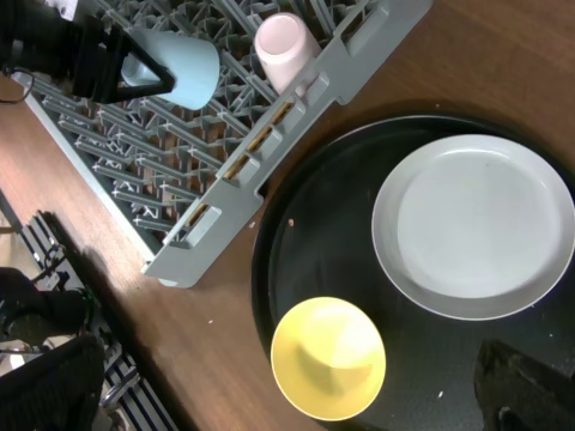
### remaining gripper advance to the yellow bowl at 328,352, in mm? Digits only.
259

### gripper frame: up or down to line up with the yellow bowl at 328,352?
down

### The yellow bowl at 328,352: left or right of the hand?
right

